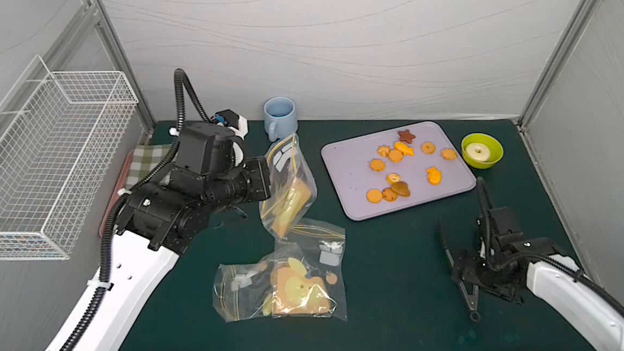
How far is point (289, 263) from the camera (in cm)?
88.8
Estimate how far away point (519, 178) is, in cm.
112.0
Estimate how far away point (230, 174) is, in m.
0.539
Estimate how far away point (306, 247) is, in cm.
94.4
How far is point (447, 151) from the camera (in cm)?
115.6
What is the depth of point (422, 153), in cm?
116.8
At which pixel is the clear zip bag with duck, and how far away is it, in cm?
(284, 283), 86.1 cm
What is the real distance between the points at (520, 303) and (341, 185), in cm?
52.0
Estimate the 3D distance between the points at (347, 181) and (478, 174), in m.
0.369
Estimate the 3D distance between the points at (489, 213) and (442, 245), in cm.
27.5
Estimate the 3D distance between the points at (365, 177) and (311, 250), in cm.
28.1
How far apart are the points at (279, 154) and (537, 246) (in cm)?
46.7
